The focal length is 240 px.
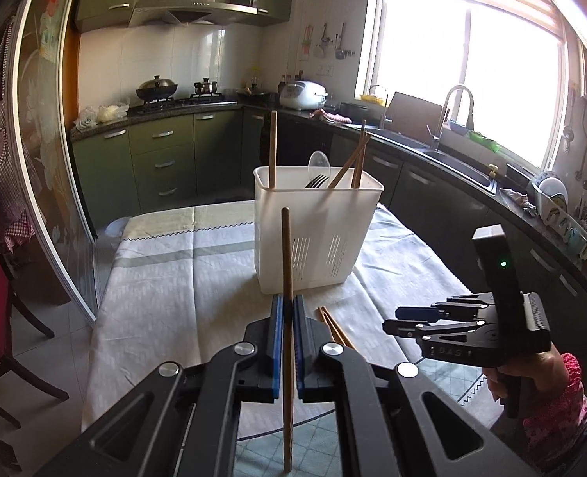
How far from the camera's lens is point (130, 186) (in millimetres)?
1353

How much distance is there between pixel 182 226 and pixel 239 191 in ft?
5.419

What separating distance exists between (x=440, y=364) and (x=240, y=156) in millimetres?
1914

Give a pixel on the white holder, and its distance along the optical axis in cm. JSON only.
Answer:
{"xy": [316, 238], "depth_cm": 27.6}

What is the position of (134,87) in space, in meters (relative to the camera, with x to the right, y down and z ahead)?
(-1.270, -1.240, 1.341)

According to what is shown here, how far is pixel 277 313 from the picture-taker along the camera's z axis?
0.101 meters

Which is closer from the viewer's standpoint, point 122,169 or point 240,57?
point 122,169

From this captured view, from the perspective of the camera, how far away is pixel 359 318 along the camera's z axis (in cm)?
30.3

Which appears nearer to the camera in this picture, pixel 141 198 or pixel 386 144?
pixel 386 144

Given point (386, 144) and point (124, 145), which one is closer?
point (386, 144)

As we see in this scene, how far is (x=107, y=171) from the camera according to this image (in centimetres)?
117.6

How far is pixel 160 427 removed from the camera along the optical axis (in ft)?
0.126

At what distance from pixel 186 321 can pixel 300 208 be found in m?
0.195

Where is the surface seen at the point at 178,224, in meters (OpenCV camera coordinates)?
(-0.220, -0.029, 0.424)

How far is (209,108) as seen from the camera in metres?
1.445

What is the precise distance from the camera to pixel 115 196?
1.306 meters

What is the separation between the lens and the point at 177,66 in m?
1.484

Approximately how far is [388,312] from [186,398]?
31.2 centimetres
